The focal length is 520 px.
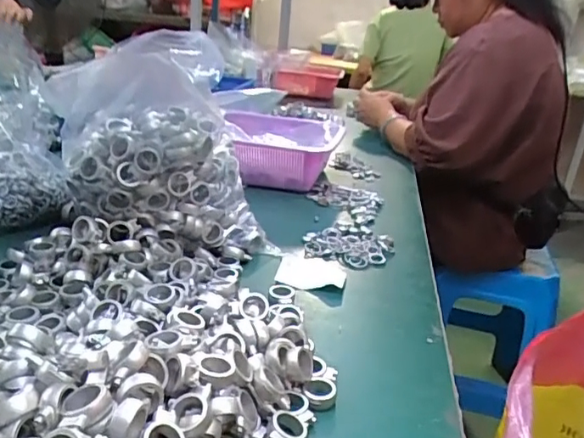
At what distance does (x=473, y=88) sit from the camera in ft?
2.921

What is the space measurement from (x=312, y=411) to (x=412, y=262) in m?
0.299

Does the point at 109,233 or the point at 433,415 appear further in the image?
the point at 109,233

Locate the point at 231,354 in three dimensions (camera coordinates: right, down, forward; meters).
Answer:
(-0.042, 0.093, 0.359)

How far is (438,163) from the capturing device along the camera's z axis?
956 millimetres

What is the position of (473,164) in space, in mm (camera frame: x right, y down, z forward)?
(331, -100, 957)

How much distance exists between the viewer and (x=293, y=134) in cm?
95.1

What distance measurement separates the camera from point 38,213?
25.45 inches

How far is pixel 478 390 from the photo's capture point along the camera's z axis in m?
1.208

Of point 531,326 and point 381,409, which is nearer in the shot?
point 381,409

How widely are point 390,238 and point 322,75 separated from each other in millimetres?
977

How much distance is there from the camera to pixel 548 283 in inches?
44.79

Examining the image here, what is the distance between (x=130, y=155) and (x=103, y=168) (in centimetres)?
2.8

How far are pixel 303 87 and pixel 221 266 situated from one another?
1.148 meters

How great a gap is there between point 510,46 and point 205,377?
763mm

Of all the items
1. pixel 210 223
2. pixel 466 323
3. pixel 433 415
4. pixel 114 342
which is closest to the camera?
pixel 114 342

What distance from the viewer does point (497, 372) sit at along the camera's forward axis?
162.2cm

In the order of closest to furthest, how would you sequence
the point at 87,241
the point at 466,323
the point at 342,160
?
the point at 87,241, the point at 342,160, the point at 466,323

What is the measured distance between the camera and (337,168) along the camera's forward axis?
0.965 metres

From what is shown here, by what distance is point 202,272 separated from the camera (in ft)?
1.692

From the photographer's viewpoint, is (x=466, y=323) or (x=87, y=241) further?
(x=466, y=323)

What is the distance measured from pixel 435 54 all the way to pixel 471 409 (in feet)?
3.673

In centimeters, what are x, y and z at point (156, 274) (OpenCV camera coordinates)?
(-13.0, 5.3, 50.3)
